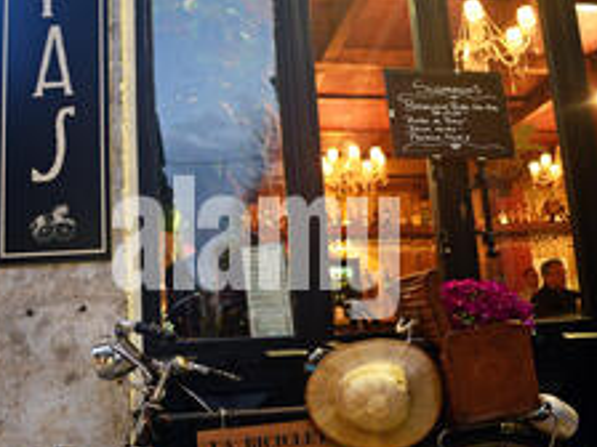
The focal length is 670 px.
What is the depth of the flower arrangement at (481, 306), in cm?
278.3
